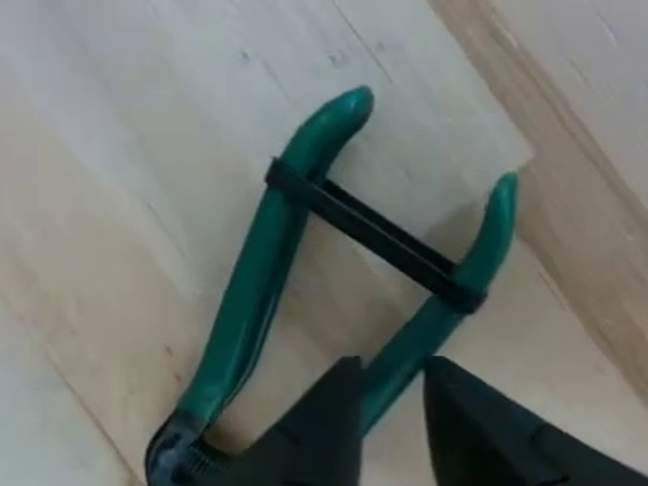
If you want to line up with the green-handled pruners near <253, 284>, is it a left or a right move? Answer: left
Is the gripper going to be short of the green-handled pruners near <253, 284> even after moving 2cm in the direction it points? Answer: no
